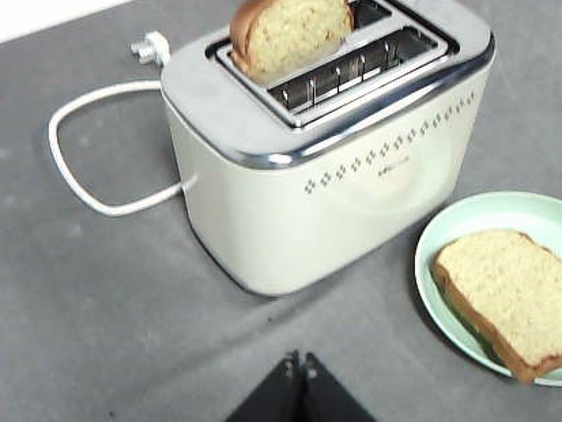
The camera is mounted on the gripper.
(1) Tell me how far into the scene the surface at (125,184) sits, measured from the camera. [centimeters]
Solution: 64.0cm
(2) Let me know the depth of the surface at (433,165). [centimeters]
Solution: 51.8cm
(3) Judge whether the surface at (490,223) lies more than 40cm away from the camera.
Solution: yes
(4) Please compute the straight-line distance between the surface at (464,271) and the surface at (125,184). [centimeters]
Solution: 34.5cm
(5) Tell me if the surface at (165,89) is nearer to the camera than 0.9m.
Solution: yes
